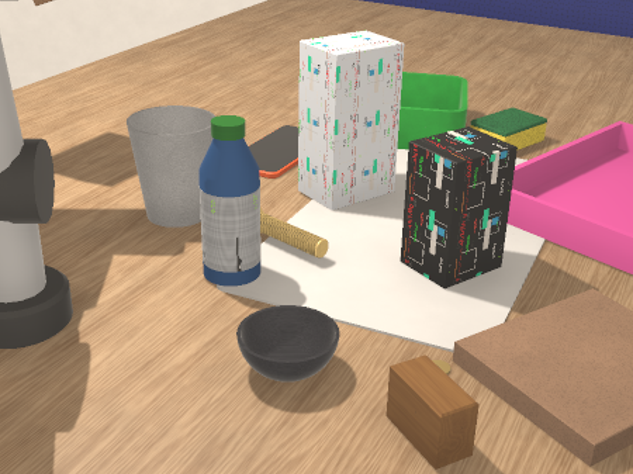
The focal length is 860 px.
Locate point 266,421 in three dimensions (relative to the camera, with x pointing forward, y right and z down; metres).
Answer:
(0.630, -0.036, 0.134)

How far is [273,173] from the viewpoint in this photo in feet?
3.35

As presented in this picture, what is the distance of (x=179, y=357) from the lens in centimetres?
69.9

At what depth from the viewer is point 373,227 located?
910 mm

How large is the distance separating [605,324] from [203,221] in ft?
1.19

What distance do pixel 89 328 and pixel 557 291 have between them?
1.393 ft

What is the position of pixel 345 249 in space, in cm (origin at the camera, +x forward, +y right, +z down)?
(86.4, 2.9, 1.3)

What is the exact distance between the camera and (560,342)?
69.1 cm

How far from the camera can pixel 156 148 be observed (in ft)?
2.80

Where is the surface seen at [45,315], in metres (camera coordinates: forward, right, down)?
(0.705, -0.218, 0.064)

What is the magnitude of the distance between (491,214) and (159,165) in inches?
13.00

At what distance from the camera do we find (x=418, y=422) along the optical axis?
0.59m

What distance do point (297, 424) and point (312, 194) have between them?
0.38 metres

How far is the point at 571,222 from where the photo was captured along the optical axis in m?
0.86

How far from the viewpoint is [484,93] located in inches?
52.88

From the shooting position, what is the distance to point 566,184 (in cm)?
101.4
